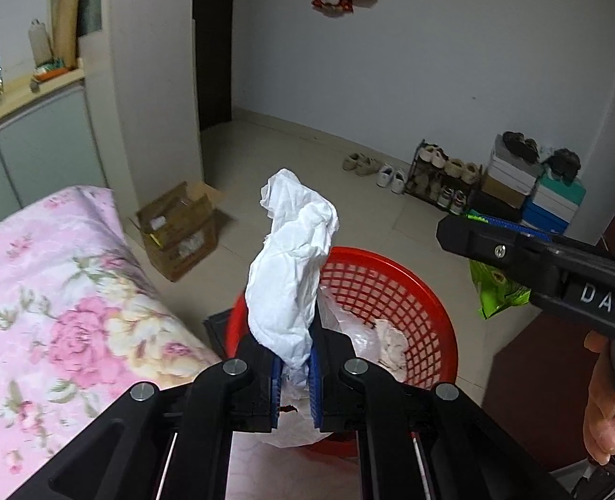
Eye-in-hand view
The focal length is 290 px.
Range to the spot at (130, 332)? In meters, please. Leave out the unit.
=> 0.190
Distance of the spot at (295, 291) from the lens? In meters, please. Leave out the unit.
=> 0.084
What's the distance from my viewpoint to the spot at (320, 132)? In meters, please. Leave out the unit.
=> 1.969
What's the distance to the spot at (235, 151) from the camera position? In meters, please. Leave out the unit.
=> 1.801
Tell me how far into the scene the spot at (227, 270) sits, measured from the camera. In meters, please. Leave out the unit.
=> 1.117
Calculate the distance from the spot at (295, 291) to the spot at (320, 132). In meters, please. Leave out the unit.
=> 2.064
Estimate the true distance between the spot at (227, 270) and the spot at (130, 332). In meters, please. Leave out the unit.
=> 0.943
